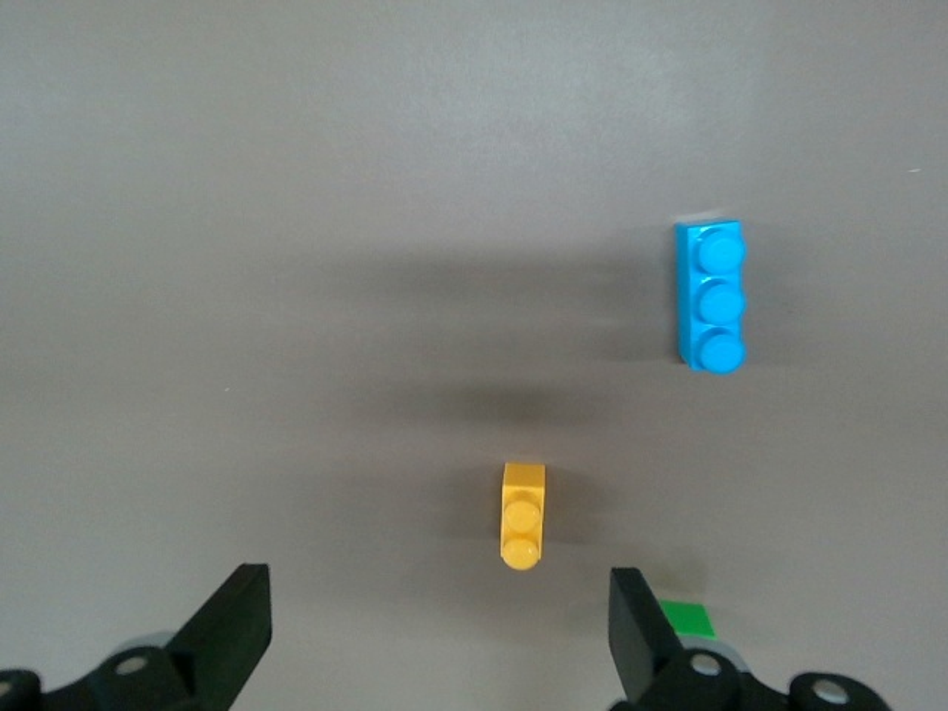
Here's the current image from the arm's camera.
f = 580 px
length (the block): 7.8 cm
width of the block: 3.0 cm
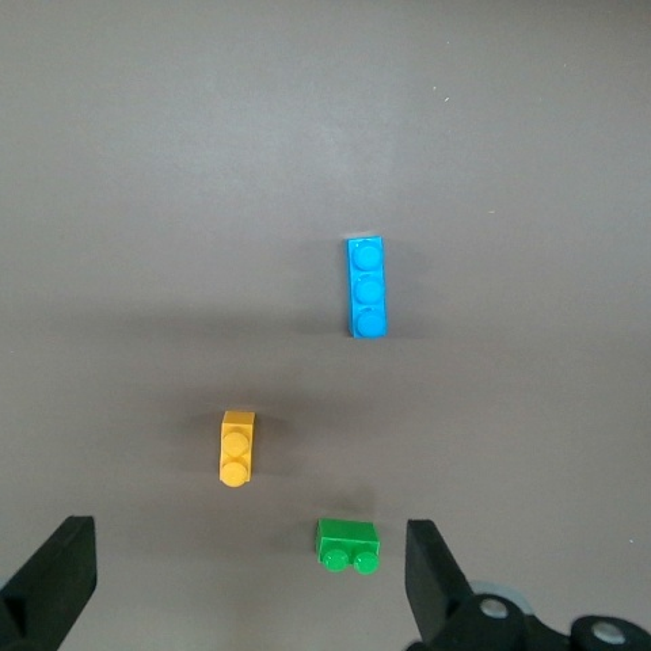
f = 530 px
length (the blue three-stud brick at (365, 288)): 9.4 cm
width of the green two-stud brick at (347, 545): 6.7 cm
